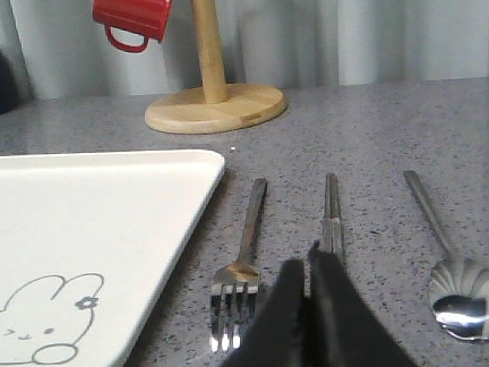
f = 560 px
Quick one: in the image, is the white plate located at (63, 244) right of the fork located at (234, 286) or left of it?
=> Left.
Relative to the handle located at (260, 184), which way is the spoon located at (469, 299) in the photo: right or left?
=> Right.
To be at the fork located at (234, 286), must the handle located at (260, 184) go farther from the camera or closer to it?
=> Closer.
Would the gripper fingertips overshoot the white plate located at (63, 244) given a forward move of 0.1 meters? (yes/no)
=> No.
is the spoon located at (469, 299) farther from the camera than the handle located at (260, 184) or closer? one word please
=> Closer.
